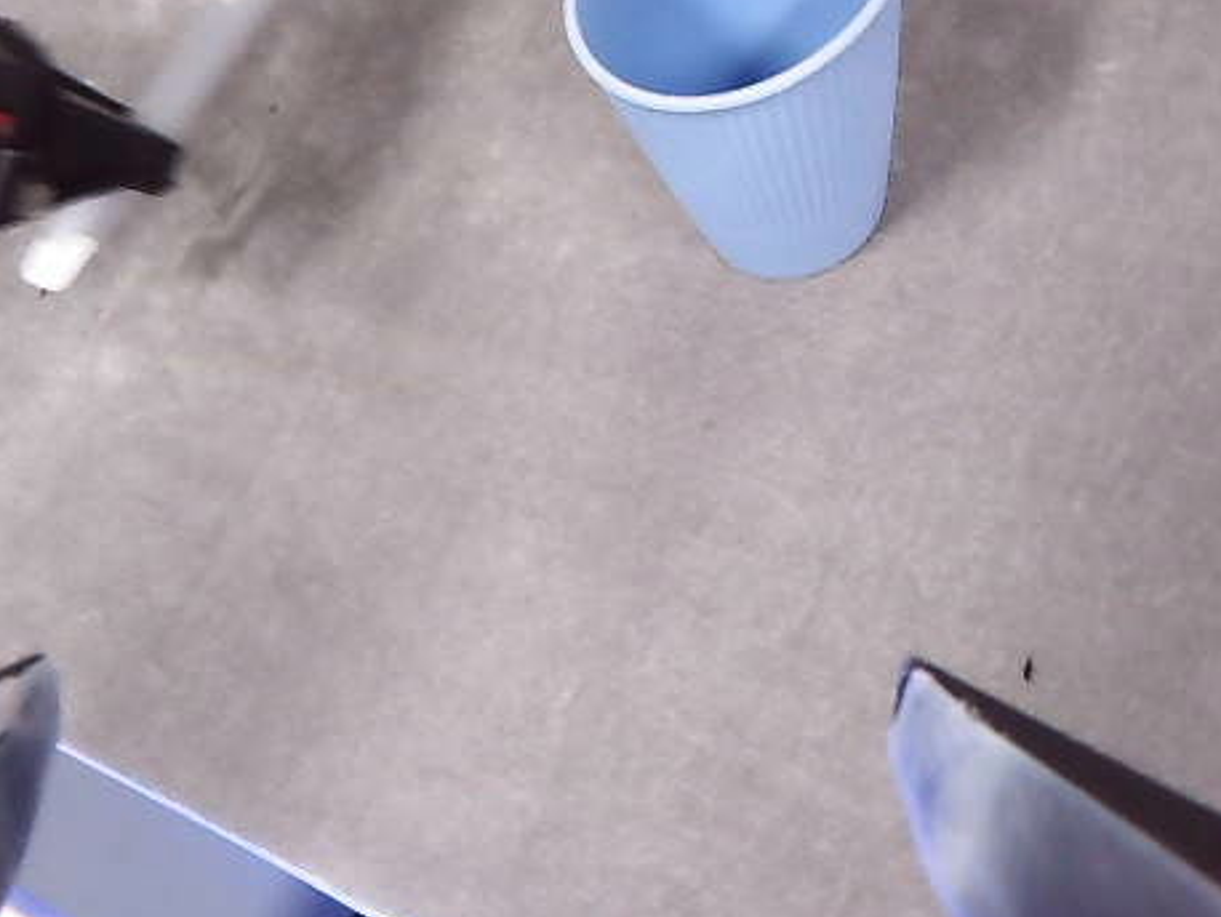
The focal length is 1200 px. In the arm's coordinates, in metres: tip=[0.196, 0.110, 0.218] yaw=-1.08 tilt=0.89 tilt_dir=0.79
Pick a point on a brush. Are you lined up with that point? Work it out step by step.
Brush: pixel (209, 49)
Spot straight below the gripper: (751, 903)
Error right in the picture: about -0.193 m
Error up in the picture: about 0.345 m
Picture right, in the arm's axes = (cos(yaw), sin(yaw)) = (cos(-1.08), sin(-1.08)) = (0.471, -0.882)
Picture up, in the arm's axes = (-sin(yaw), cos(yaw)) = (0.882, 0.471)
Move = error right * picture right + error up * picture up = -0.193 * (0.471, -0.882) + 0.345 * (0.882, 0.471) = (0.213, 0.333) m
Target = tip + move = (0.196, 0.110) + (0.213, 0.333) = (0.409, 0.443) m
Distance to move = sqrt(0.213^2 + 0.333^2) = 0.395 m
Lined up (within 0.02 m)? 0.395 >= 0.02, so no
